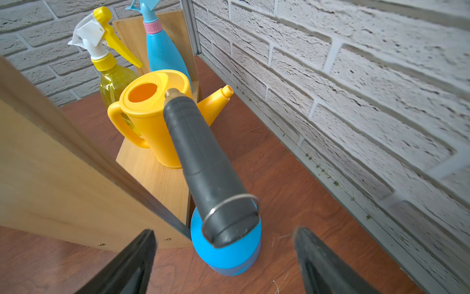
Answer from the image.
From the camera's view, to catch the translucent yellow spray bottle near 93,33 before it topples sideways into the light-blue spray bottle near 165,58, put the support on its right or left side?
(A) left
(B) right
(B) right
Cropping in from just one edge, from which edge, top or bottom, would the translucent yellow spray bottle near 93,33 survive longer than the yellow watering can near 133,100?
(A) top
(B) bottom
(B) bottom
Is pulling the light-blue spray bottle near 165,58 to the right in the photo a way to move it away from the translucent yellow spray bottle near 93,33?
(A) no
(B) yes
(B) yes
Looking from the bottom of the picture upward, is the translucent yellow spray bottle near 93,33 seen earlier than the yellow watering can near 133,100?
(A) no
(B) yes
(A) no
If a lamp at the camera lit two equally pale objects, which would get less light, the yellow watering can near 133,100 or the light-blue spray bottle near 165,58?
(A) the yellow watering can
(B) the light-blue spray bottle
(B) the light-blue spray bottle
